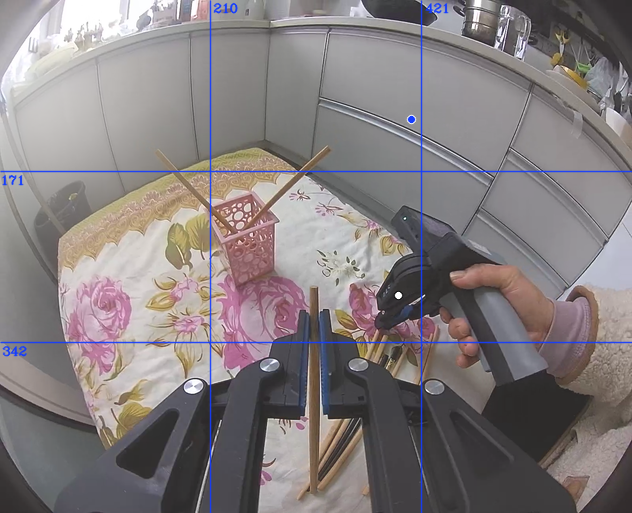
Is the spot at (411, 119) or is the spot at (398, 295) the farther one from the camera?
spot at (411, 119)

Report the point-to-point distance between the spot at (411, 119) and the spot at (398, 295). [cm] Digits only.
67.4

